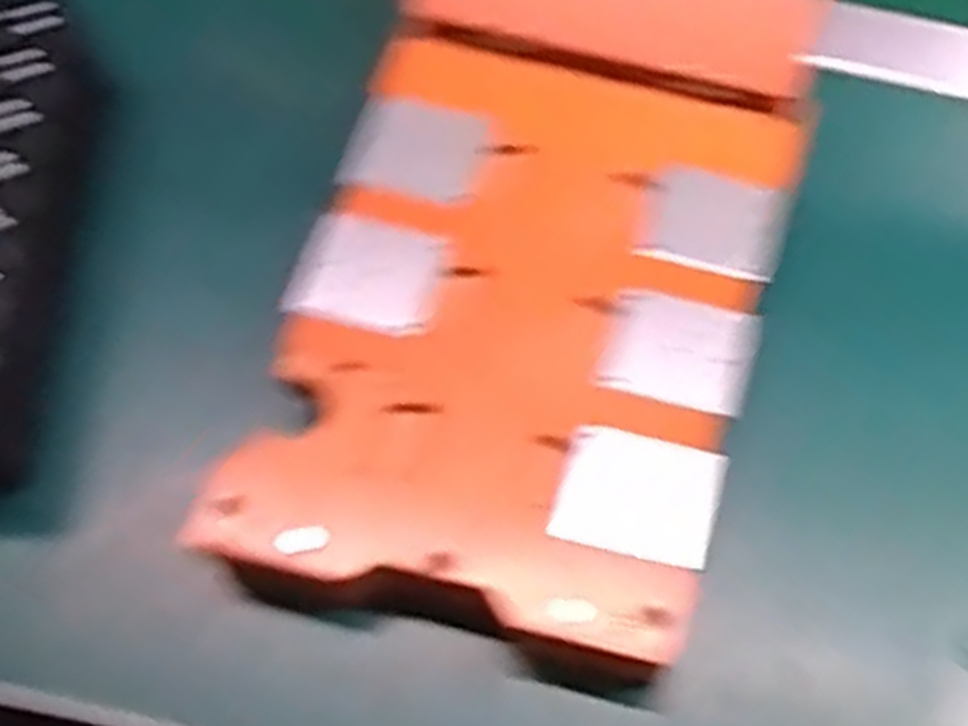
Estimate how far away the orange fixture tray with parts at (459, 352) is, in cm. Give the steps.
Endpoints: (647, 82), (506, 633)
Physical size: about 22.6 cm
Apparent size = sqrt((647 - 506)^2 + (633 - 82)^2) = 569 px
Focal length: about 1190 px
Distance = focal length * physical size / apparent size = 1190 * 22.6 / 569 = 47.3 cm
